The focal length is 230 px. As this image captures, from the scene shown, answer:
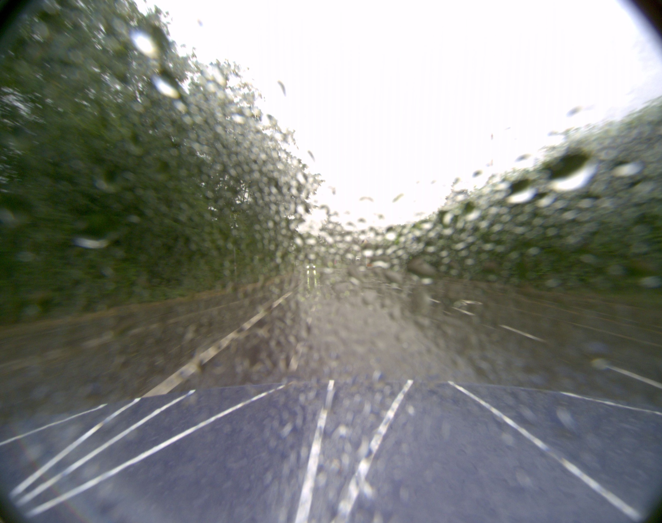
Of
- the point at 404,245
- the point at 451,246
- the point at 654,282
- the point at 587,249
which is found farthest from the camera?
the point at 404,245

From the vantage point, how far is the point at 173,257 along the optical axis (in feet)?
29.9

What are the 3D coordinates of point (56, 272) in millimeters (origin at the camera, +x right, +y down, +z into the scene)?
(-7384, 233, 6215)

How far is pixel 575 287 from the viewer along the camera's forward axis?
732cm

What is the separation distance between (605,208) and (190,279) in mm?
15325

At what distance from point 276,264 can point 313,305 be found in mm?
14800

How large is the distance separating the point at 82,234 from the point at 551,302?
1421 centimetres

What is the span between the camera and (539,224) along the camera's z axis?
323 inches

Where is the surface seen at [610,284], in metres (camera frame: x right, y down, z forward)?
(7.63, 0.55, 6.39)

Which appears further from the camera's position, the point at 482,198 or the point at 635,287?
the point at 482,198

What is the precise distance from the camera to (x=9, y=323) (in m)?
4.99

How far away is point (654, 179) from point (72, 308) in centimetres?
1423

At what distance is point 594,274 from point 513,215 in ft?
10.5

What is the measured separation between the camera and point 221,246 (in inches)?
446

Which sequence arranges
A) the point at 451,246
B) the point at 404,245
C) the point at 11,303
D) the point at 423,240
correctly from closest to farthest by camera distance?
the point at 11,303, the point at 451,246, the point at 423,240, the point at 404,245

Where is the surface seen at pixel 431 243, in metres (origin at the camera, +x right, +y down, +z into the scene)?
(7.29, -1.54, 17.13)

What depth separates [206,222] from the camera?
10266mm

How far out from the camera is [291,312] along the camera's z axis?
25.7 ft

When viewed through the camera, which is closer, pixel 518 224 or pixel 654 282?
pixel 654 282

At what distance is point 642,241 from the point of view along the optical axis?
18.3 feet

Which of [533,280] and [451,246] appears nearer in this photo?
[533,280]

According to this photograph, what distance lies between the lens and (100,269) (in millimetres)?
6499

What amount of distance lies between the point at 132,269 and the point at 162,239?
1343 millimetres
